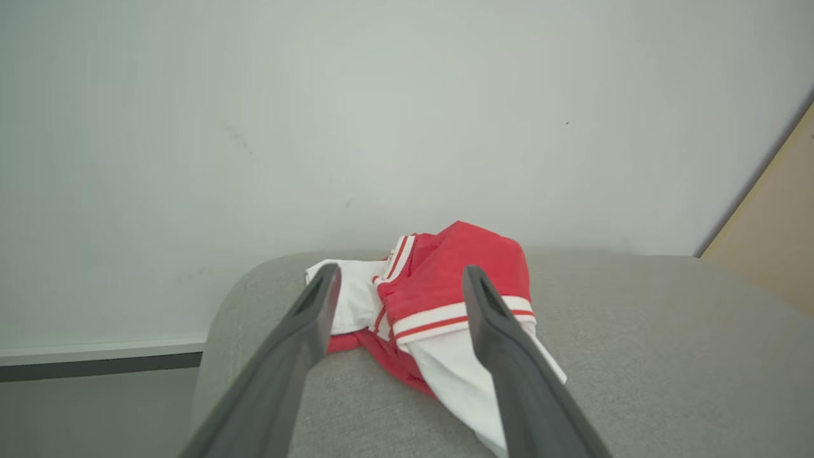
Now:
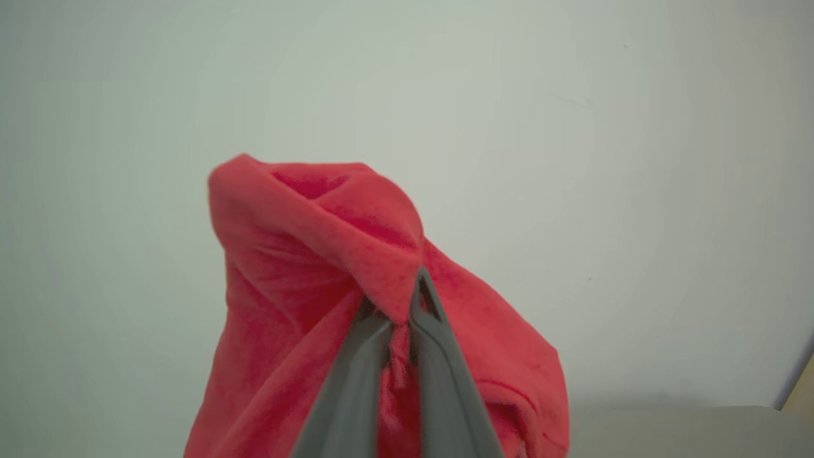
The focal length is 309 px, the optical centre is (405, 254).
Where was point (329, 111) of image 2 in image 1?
out of view
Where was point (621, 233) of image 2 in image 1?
[577, 61]
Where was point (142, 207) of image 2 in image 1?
out of view
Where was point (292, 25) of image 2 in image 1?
out of view
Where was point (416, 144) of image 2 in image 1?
out of view
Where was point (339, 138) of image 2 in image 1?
out of view
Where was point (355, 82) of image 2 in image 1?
out of view
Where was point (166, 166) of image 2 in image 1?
out of view
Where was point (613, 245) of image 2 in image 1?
[568, 75]
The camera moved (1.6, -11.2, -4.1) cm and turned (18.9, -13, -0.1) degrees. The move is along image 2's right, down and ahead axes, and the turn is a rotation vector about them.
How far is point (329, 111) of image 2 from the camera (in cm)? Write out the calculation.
In image 1: out of view, so can't triangulate
Depth ≈ 42.2 cm
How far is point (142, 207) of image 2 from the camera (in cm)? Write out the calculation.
In image 1: out of view, so can't triangulate
Depth ≈ 42.5 cm
